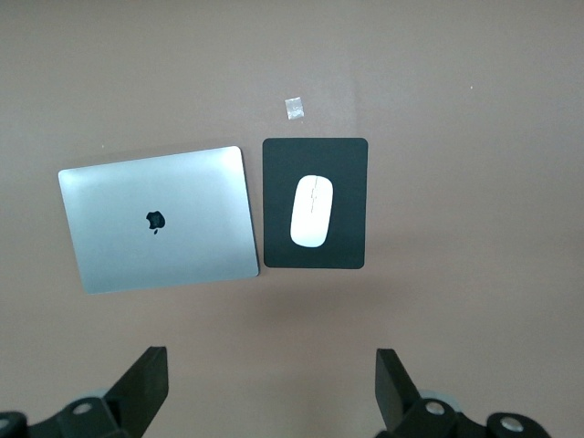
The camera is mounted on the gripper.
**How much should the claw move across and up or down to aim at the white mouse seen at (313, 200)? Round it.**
4 cm right, then 6 cm up

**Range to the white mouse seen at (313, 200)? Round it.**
56 cm

